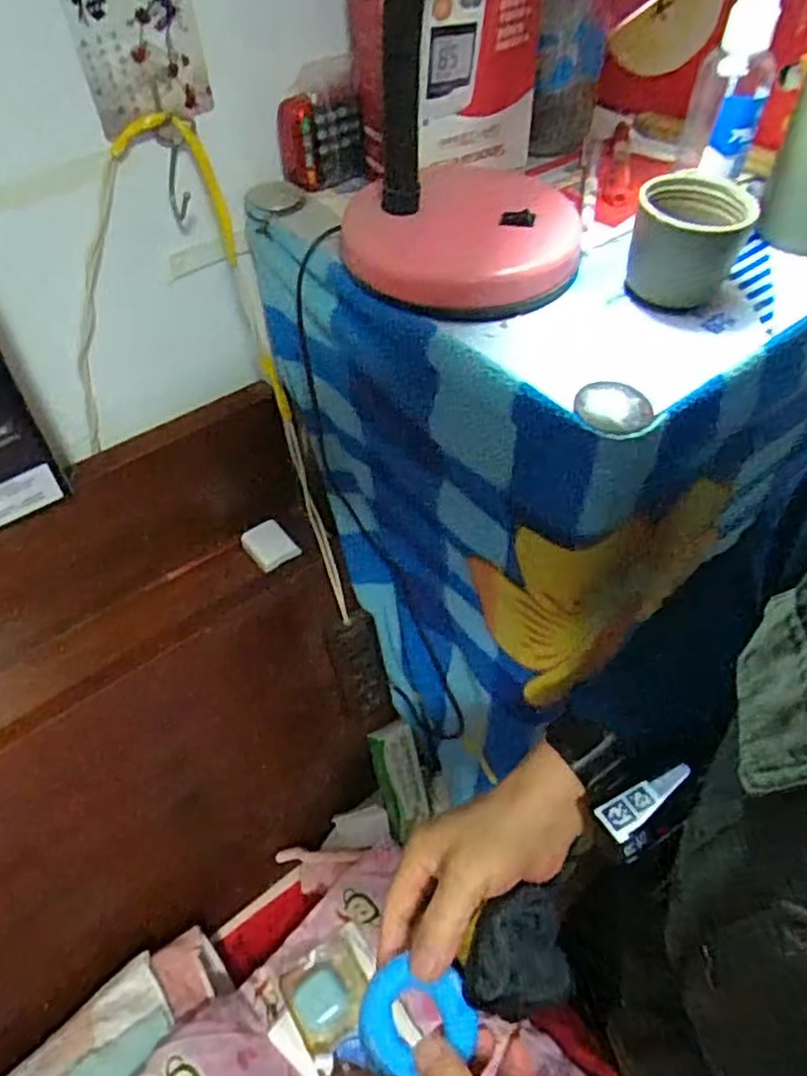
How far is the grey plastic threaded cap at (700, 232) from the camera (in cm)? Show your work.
Opposite edges: (692, 170), (692, 310)
Actual size ~ 8.2 cm
Apparent size = 310 - 170 = 140 px
Focal length ~ 720 px
Depth = focal length * actual size / apparent size = 720 * 8.2 / 140 = 42.2 cm
